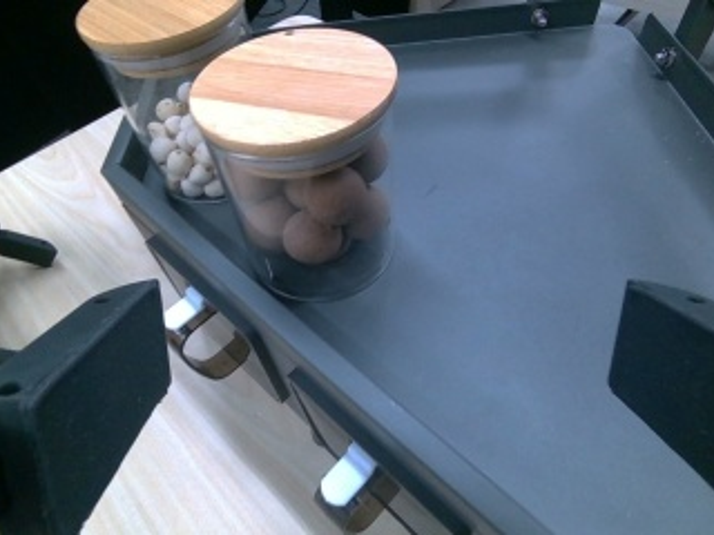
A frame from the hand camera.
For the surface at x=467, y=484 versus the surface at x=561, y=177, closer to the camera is the surface at x=467, y=484.
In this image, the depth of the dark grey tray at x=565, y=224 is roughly 22.0 cm.
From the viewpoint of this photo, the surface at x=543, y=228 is 22.0 cm away.
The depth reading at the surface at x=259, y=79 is 16.4 cm.
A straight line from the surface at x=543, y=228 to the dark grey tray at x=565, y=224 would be 1.0 cm long.
